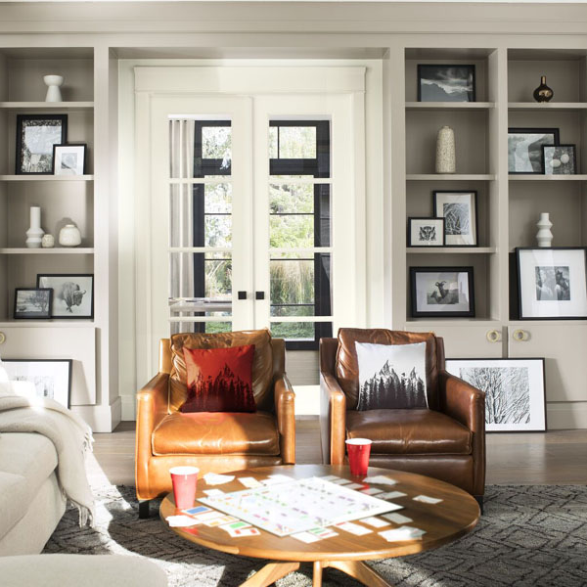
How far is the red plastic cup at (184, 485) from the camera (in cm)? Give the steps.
Edges: (184, 466), (184, 510)
Physical span ≈ 13.9 cm
Apparent span = 510 - 466 = 44 px
Focal length ≈ 740 px
Depth = focal length * physical span / apparent span = 740 * 13.9 / 44 = 233.8 cm
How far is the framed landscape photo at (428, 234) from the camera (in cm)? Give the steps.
Edges: (407, 232), (444, 232)
Physical span ≈ 26.5 cm
Apparent span = 444 - 407 = 37 px
Depth = focal length * physical span / apparent span = 740 * 26.5 / 37 = 530.0 cm
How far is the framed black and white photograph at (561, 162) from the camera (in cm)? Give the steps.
Edges: (543, 160), (576, 160)
Physical span ≈ 23.2 cm
Apparent span = 576 - 543 = 33 px
Depth = focal length * physical span / apparent span = 740 * 23.2 / 33 = 520.2 cm
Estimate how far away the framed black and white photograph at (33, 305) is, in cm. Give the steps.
Edges: (13, 302), (53, 302)
Physical span ≈ 27.8 cm
Apparent span = 53 - 13 = 40 px
Depth = focal length * physical span / apparent span = 740 * 27.8 / 40 = 514.3 cm
